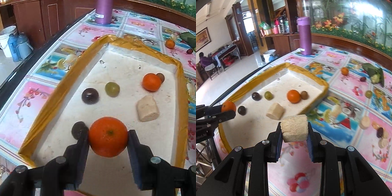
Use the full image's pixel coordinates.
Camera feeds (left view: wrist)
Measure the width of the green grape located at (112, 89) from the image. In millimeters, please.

25 mm.

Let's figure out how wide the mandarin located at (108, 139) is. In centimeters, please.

3.2 cm.

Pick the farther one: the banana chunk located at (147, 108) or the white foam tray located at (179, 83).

The white foam tray.

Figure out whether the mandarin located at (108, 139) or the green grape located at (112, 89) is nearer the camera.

The mandarin.

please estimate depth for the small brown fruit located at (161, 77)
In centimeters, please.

25.5 cm.

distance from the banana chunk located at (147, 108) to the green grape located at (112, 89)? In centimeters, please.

6.6 cm.

